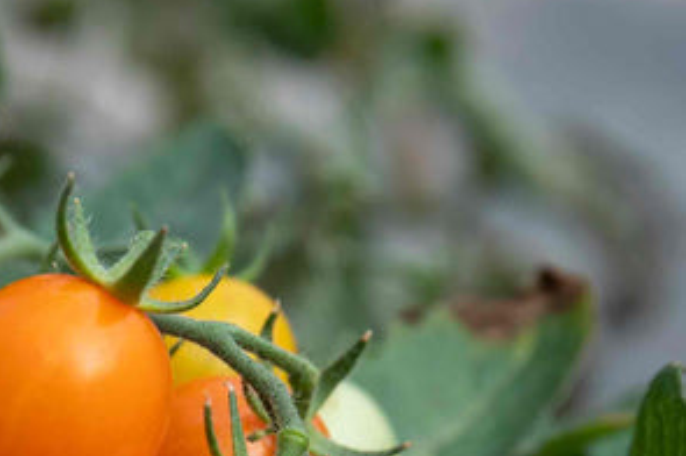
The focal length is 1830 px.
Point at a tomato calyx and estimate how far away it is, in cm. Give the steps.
Pixel: (124, 266)
Endpoints: (54, 219), (198, 303)
Apparent size = sqrt((198 - 54)^2 + (303 - 219)^2) = 167 px
True size ≈ 1.7 cm
Depth = focal length * true size / apparent size = 1830 * 1.7 / 167 = 18.6 cm
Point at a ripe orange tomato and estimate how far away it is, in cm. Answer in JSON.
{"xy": [54, 396], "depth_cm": 18.4}
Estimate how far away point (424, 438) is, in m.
0.290
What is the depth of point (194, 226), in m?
0.291
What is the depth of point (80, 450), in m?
0.186
